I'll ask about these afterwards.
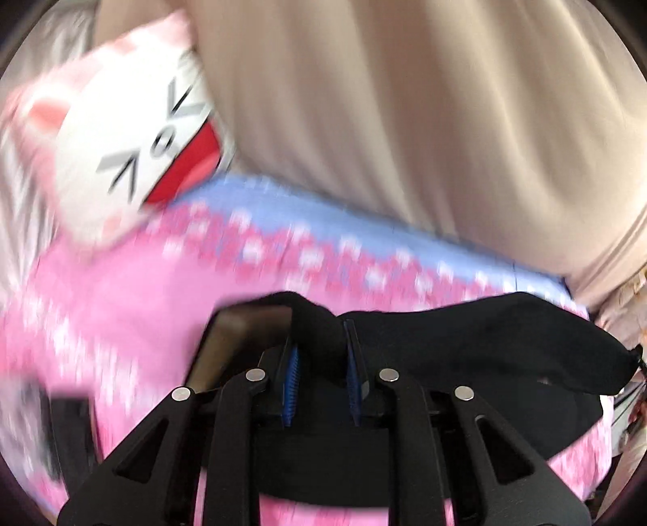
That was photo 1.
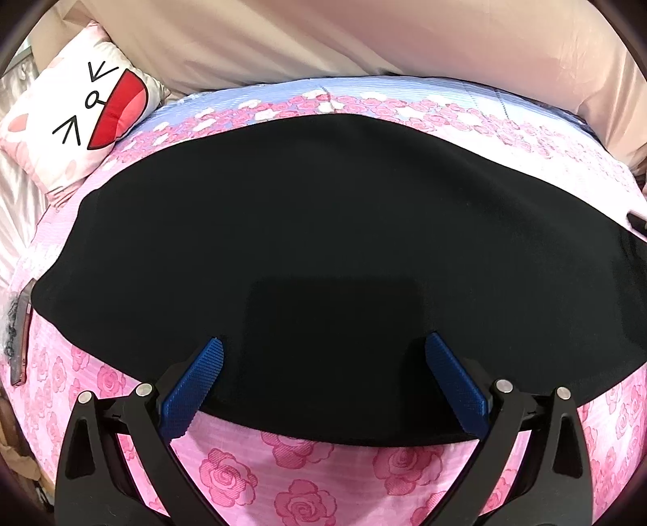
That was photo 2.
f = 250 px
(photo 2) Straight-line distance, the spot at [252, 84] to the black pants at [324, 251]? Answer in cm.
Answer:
About 44.1 cm apart.
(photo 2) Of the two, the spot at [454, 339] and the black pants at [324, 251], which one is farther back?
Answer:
I'd go with the black pants at [324, 251].
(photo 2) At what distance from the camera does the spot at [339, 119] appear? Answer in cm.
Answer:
Somewhere near 18.1 cm.
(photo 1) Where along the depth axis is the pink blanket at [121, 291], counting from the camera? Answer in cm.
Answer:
Somewhere near 24.9 cm.
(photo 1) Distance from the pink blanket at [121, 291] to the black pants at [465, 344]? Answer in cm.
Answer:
About 41.2 cm apart.
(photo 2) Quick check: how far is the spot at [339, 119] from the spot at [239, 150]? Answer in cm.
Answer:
They're about 8.7 cm apart.
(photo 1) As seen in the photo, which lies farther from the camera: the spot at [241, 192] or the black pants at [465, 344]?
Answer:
I think the spot at [241, 192].
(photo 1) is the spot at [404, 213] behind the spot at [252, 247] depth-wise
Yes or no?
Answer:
Yes
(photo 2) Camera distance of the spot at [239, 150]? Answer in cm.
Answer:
18.9 cm or so.
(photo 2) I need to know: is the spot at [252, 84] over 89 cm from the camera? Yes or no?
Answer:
No
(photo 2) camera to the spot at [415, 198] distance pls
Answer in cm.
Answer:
Its depth is about 15.6 cm.
